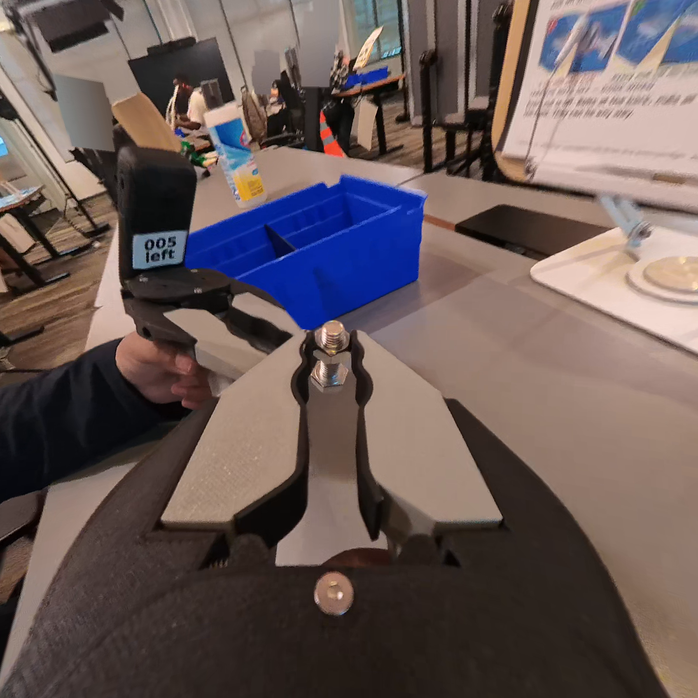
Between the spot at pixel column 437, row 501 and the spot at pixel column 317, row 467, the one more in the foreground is the spot at pixel column 437, row 501.
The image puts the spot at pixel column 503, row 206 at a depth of 564 mm.
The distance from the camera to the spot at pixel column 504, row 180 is 1969 mm.
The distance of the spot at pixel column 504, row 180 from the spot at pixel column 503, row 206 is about 1694 mm.
